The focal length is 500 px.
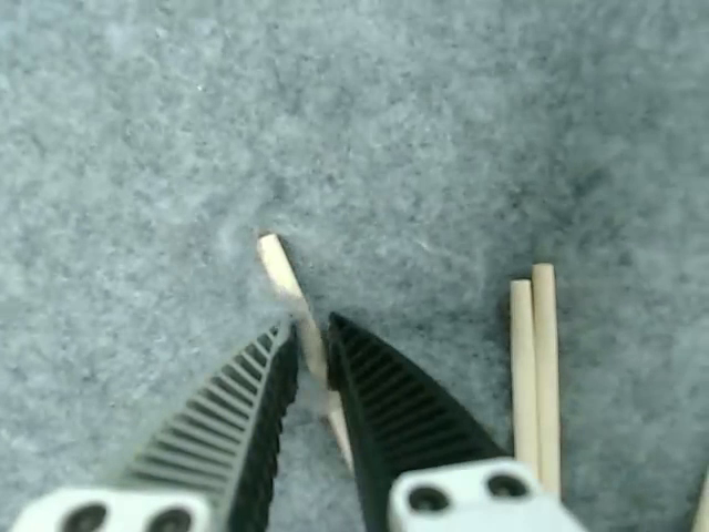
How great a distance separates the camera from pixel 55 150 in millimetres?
111

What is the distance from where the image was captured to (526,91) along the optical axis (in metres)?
0.115

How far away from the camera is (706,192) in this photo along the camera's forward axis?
0.121m

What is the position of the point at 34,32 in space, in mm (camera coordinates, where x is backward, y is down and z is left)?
(-106, -50, 68)

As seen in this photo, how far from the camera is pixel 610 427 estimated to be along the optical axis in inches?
5.17

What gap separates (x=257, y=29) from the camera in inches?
4.28

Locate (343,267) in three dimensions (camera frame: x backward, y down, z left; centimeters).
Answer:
(-11.9, 0.0, 0.2)

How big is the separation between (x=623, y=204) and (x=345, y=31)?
0.077 m

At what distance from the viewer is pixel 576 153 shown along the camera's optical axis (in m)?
0.118

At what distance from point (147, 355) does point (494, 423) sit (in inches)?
3.47

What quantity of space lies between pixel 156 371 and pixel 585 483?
115 mm

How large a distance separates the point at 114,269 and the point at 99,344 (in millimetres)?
19

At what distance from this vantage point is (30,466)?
0.407 ft

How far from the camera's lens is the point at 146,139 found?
0.365ft

